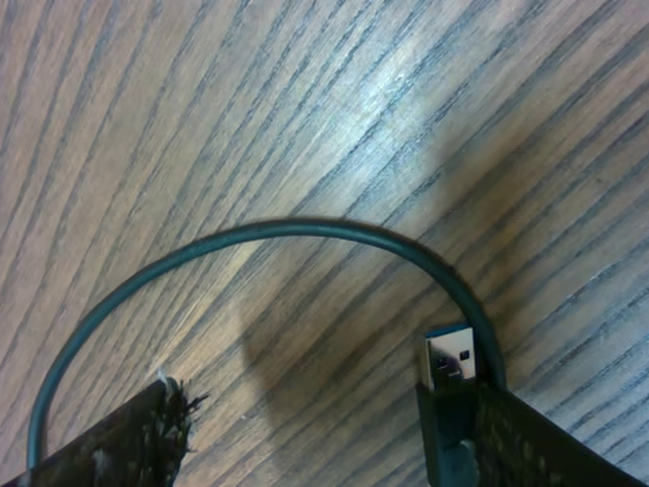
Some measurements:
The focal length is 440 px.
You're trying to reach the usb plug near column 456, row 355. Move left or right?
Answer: right
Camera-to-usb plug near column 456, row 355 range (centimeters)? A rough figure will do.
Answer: approx. 10 cm
